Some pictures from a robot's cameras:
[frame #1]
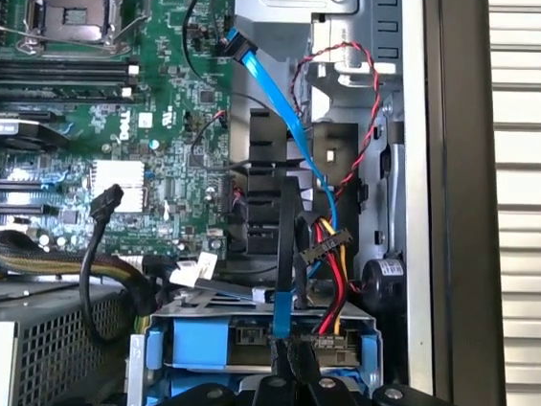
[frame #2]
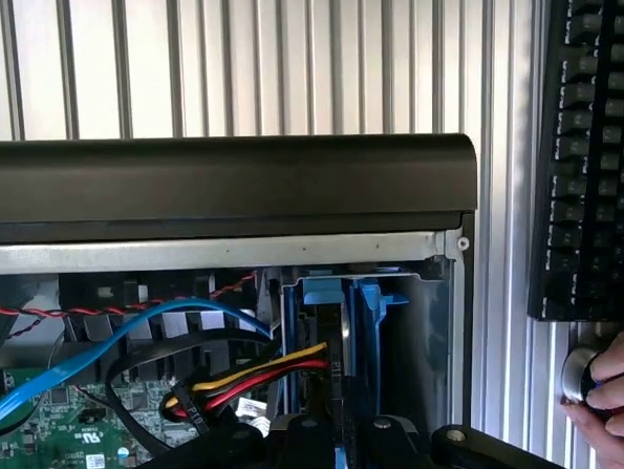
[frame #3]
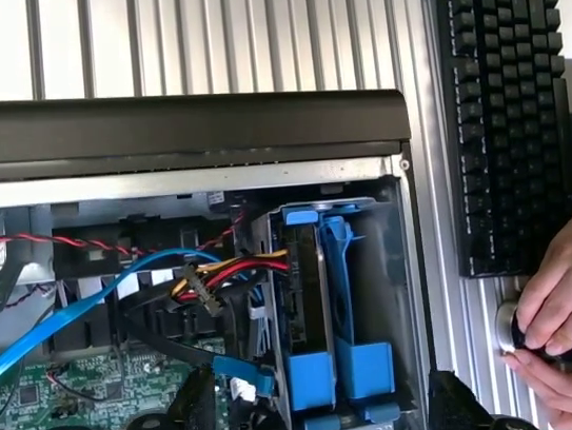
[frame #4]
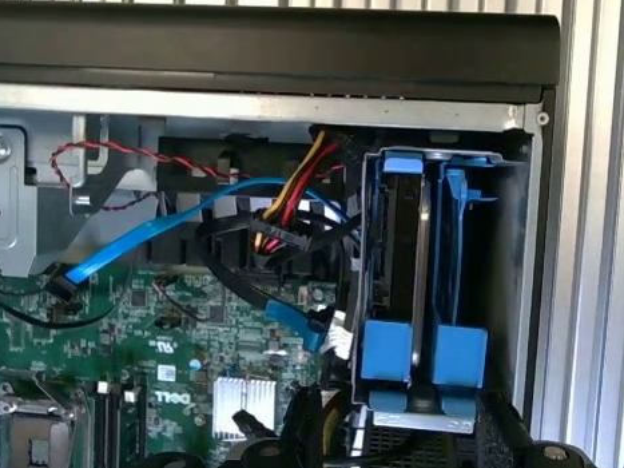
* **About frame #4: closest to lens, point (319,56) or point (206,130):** Point (319,56)
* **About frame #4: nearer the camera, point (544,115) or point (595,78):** Point (544,115)
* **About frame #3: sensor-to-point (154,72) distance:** 0.357 meters
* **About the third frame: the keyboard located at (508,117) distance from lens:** 0.387 meters
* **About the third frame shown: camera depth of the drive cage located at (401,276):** 0.225 meters
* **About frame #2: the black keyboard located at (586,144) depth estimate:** 0.302 meters
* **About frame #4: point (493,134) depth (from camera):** 0.214 meters
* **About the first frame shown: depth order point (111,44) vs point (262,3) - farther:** Point (111,44)
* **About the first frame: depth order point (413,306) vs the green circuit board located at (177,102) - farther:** The green circuit board located at (177,102)
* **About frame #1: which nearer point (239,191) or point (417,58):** Point (417,58)
